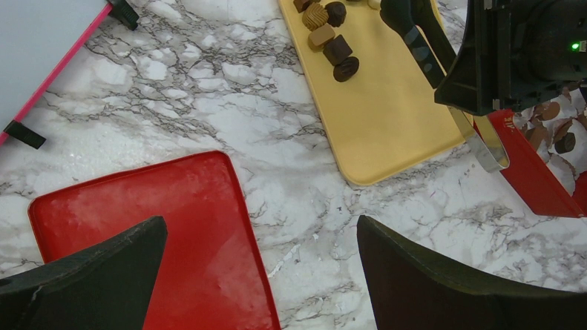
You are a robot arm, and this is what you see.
Operator: Would the tray at (213,314) be too far for the gripper if its fingertips can move just 10 cm?
(a) No
(b) Yes
Robot: (b)
Operator: Does a 38 cm forward stroke of the gripper carry the fingertips past the marble at (179,88)?
(a) Yes
(b) No
Robot: (a)
Operator: In which direction, left or right, would the marble at (179,88) need to slide to be horizontally centred in this wrist-camera image?
(a) left
(b) right
Robot: (b)
Operator: In the wrist camera image, which vertical direction is the marble at (179,88) from the tray at (213,314)? Pick down or up.
(a) up
(b) down
Robot: (a)
